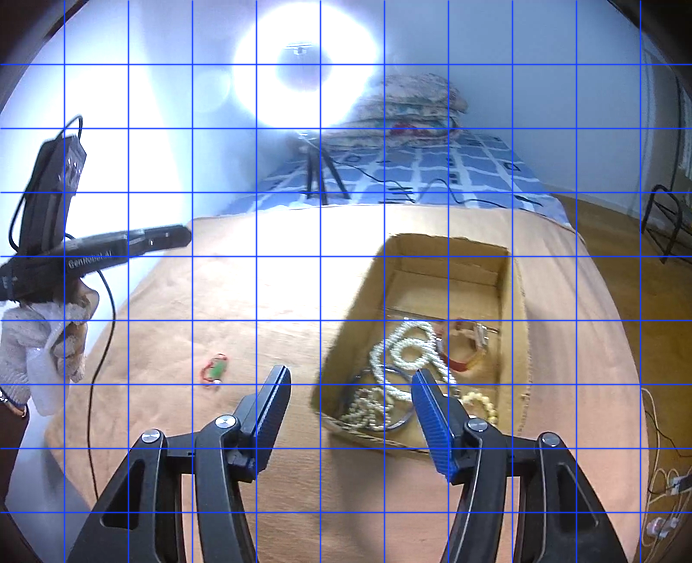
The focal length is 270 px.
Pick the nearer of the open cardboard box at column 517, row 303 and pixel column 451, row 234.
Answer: the open cardboard box at column 517, row 303
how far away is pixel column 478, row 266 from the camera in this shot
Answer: 13.1 in
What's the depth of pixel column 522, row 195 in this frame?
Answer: 21.7 in
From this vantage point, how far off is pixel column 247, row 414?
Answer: 3.2 in
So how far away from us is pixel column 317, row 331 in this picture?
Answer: 13.2 in
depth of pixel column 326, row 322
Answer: 13.6 in
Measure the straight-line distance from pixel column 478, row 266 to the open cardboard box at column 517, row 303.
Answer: 3.9 in
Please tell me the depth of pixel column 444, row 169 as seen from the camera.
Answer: 28.4 in
